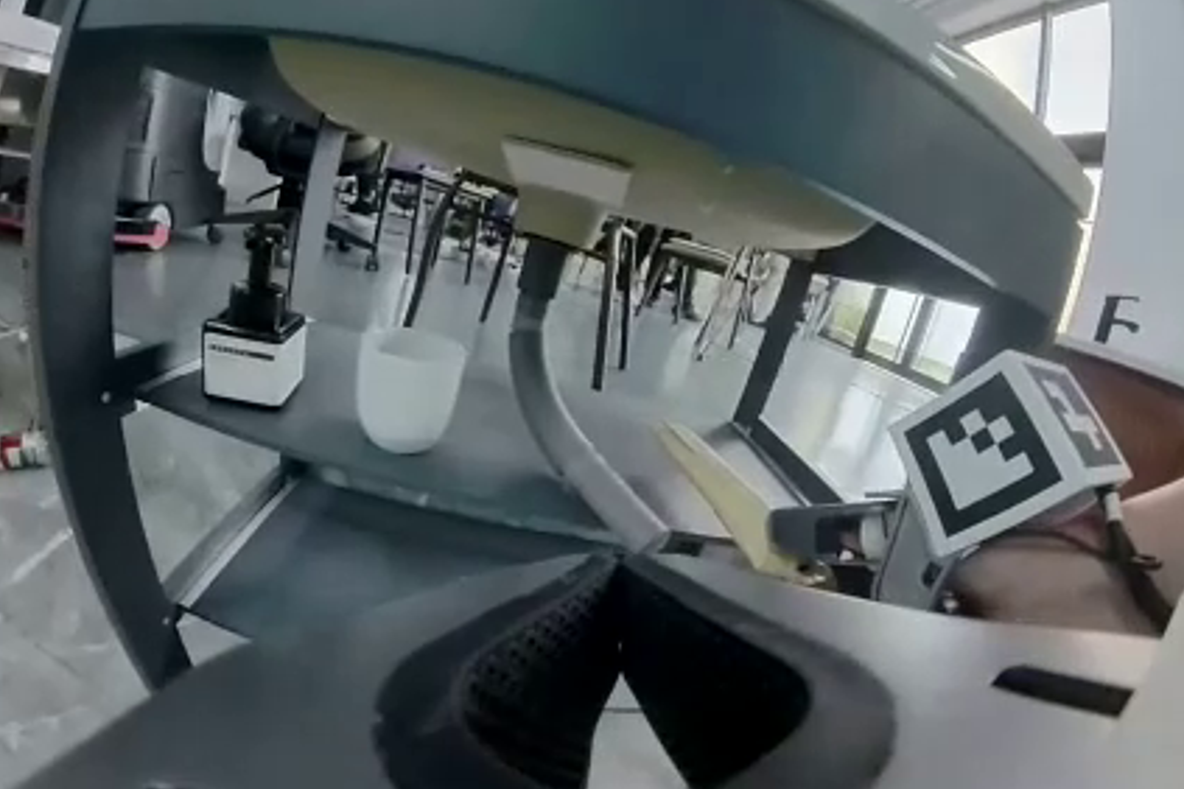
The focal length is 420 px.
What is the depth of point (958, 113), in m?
0.173
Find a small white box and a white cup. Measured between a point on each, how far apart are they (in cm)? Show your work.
Small white box: pixel (250, 356), depth ≈ 26.4 cm
White cup: pixel (412, 384), depth ≈ 28.4 cm
Offset across the image ≈ 13.4 cm
Depth offset = 28.4 − 26.4 = 2.0 cm
Straight-line distance = √(offset across the image² + depth offset²) = √(13.4² + 2.0²) = 13.5 cm
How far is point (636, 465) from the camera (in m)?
0.408
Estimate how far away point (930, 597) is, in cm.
13.3
